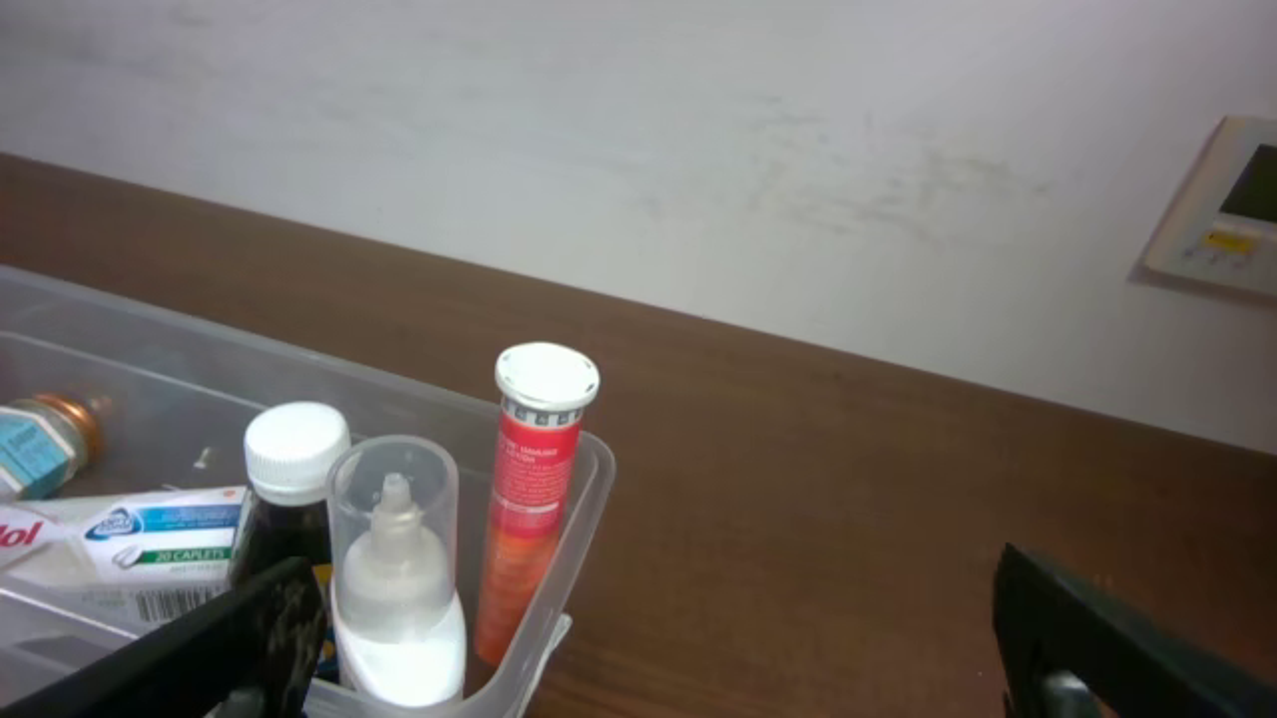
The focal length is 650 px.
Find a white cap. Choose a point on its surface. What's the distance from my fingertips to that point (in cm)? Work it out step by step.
Where the fingertips would meet: at (631, 594), depth: about 9.5 cm
White cap: at (300, 435), depth: about 20.7 cm
Ahead = object depth - fingertip depth = 20.7 - 9.5 = 11.2 cm
Right of the fingertips: about -10.7 cm
Down from the fingertips: about -0.9 cm
Total distance = sqrt(ahead^2 + right^2 + down^2) = sqrt(11.2^2 + (-10.7)^2 + (-0.9)^2) = 15.5 cm
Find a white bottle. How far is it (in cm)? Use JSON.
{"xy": [396, 605], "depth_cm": 16.2}
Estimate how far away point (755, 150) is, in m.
0.573
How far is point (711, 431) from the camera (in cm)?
46.7
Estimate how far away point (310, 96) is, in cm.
61.5
